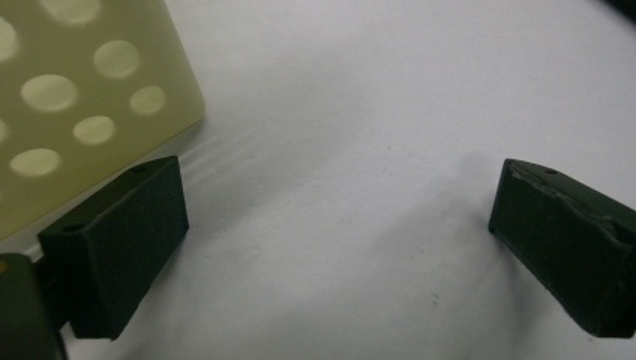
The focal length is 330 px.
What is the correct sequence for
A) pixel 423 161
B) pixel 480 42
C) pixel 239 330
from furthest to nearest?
pixel 480 42 → pixel 423 161 → pixel 239 330

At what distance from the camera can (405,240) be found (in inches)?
3.75

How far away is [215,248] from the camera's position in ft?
0.31

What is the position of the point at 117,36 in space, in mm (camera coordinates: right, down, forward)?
(-43, -31, 69)

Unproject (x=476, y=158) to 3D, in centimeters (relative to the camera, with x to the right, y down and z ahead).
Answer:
(5.2, -0.7, 10.8)

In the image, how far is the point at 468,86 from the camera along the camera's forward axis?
0.394ft

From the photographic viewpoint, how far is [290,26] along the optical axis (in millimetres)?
130

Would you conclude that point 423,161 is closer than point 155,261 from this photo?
No

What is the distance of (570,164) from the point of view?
108 mm

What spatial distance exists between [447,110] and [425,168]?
0.03 meters

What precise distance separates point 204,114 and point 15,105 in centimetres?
5.2

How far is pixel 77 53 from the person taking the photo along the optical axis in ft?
0.22

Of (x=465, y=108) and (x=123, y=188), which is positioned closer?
(x=123, y=188)

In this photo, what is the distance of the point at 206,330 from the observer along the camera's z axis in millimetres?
85

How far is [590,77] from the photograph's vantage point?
0.12 meters

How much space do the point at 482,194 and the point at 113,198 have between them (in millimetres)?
100

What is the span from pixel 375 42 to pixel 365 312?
3.89 inches

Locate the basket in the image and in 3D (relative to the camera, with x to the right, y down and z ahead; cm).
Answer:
(75, 74), at (-5.2, -2.3, 6.9)
